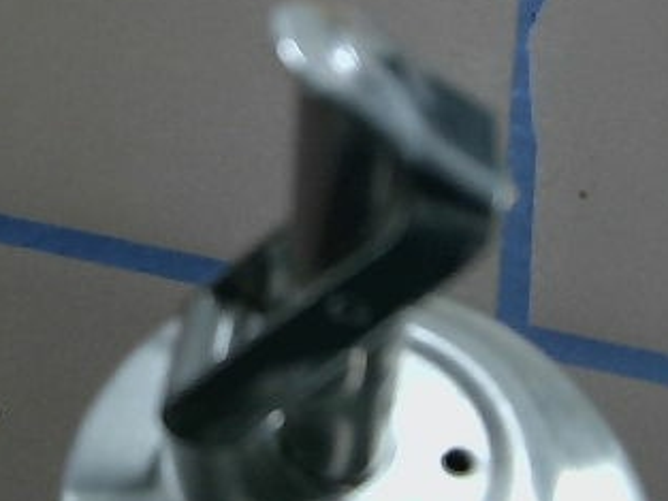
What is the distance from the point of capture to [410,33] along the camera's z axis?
37.0 cm

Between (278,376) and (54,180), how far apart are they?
0.625 feet

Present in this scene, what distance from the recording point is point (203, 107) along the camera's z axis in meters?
0.341

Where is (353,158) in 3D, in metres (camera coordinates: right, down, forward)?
(0.003, -0.013, 0.136)

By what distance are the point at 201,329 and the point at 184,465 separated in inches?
1.03

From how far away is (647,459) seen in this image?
0.303 m

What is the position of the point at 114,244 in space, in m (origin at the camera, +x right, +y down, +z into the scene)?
(-0.070, -0.002, 0.311)

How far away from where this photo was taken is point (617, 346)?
31.9 centimetres

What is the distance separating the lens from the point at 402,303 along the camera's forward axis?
142 millimetres

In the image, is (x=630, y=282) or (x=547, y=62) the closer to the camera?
(x=630, y=282)

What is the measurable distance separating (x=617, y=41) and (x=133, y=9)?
0.183m

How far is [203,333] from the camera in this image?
161 millimetres

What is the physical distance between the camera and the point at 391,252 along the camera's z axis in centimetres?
13.7

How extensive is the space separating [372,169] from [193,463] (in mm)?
66

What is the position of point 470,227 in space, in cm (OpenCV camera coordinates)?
(1.8, -0.3, 13.6)

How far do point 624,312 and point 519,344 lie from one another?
13.1cm

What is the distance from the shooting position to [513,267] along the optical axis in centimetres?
32.7

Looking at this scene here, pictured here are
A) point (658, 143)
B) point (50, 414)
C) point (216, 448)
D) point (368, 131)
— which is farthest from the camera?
point (658, 143)

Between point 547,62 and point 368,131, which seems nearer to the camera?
point 368,131

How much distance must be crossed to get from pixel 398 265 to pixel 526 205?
20.8 cm

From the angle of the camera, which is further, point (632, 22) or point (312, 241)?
point (632, 22)

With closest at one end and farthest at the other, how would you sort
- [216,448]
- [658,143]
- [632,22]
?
[216,448] → [658,143] → [632,22]

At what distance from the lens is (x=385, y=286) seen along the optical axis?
0.141 metres
